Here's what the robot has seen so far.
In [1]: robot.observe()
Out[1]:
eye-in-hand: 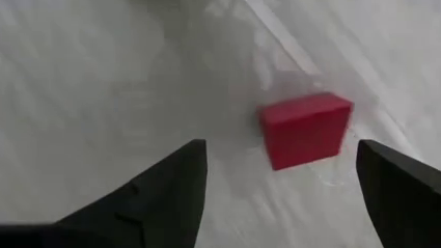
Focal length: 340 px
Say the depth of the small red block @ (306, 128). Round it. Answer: 13 centimetres
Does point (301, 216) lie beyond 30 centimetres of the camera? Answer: no
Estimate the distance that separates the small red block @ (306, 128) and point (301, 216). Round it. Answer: 5 centimetres
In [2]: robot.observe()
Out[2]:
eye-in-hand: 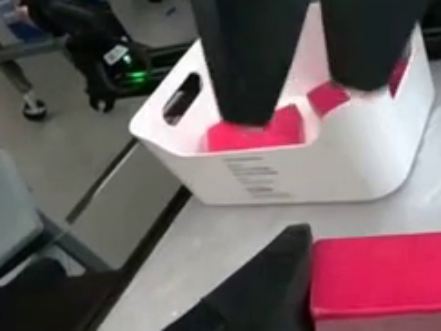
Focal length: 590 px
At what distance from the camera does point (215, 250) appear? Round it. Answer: 42 centimetres
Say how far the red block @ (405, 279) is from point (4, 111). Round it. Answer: 326 centimetres
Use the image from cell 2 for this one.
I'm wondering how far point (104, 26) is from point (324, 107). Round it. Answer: 33 centimetres
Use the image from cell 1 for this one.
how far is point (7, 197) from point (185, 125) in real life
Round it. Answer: 8 centimetres
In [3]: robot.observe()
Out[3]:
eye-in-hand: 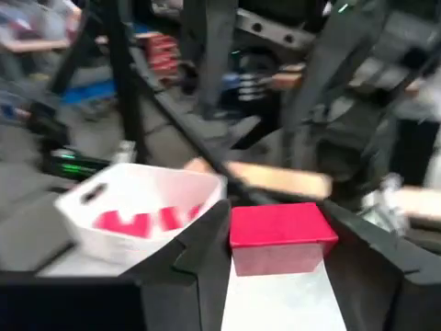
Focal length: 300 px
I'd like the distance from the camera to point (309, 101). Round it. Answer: 14 centimetres
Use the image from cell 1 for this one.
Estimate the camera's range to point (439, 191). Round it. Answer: 7 centimetres
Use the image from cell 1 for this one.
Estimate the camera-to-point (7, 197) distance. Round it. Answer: 15 centimetres
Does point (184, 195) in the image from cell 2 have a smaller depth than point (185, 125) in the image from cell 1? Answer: no
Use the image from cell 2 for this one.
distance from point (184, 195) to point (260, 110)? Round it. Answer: 36 centimetres
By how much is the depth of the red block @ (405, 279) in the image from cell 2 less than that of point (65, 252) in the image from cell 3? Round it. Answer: 35 centimetres
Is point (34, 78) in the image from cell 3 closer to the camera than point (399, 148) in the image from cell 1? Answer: no
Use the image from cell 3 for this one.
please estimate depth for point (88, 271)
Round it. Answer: 40 centimetres
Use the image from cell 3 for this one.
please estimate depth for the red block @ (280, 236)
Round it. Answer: 9 centimetres
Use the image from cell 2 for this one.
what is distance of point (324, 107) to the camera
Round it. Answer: 44 centimetres
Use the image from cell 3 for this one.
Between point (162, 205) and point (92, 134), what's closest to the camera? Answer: point (162, 205)
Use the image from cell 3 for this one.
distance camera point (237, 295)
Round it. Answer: 36 centimetres
